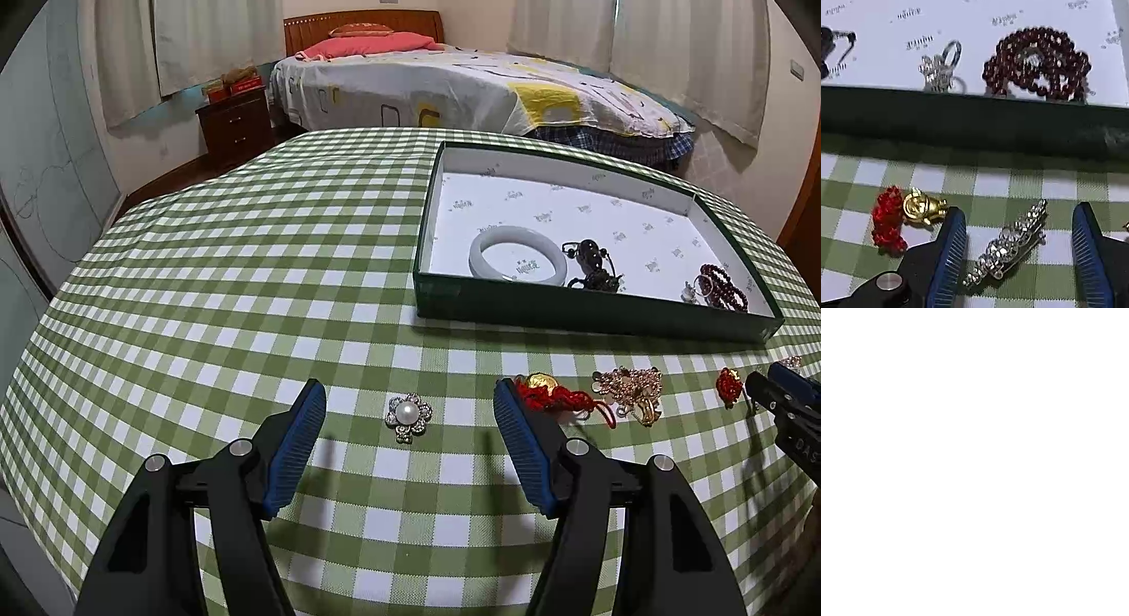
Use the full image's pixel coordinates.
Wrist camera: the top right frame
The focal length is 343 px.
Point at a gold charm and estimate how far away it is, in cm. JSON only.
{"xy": [910, 210], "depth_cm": 13.0}
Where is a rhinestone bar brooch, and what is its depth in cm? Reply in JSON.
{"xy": [1010, 248], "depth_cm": 11.9}
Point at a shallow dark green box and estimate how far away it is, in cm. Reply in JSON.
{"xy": [915, 121], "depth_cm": 14.3}
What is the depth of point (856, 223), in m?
0.13
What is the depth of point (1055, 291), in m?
0.12
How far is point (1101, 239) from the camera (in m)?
0.10
